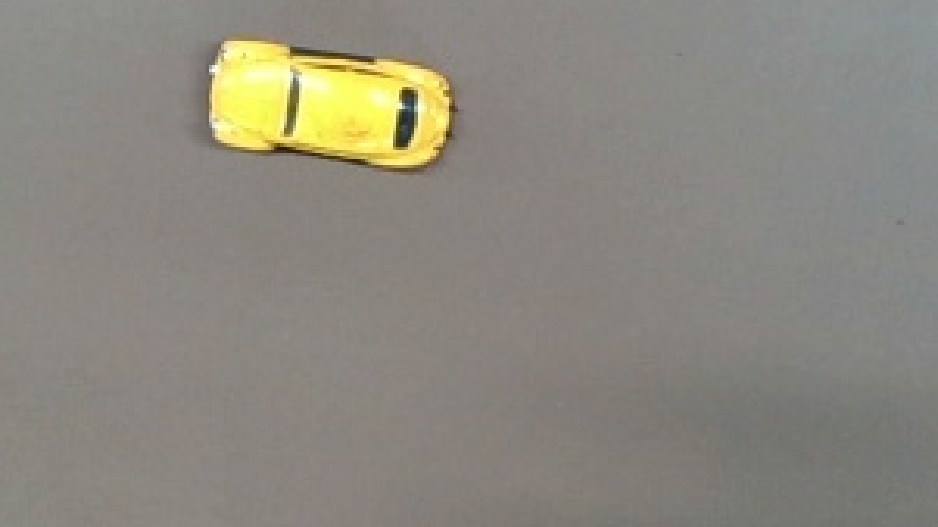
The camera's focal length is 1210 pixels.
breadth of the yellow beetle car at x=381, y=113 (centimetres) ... 4
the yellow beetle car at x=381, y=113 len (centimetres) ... 10
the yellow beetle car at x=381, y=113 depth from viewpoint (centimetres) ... 52
